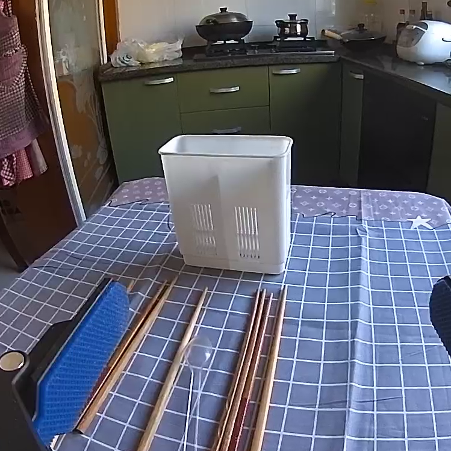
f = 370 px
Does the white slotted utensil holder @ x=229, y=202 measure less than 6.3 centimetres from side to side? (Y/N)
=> N.
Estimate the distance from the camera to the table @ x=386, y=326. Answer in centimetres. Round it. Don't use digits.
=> Thirty-five centimetres.
